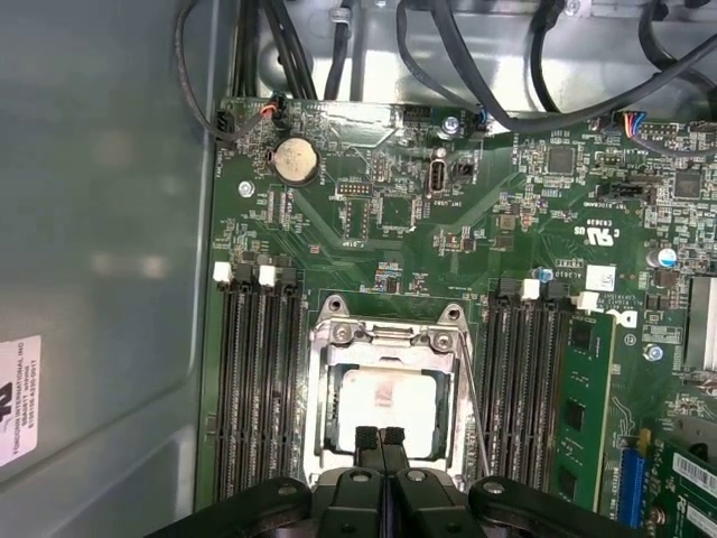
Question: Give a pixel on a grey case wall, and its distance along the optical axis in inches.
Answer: (102, 224), 5.3 in

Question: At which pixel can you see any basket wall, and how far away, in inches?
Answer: basket wall not visible

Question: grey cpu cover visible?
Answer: yes

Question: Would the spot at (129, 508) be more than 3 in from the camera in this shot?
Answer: yes

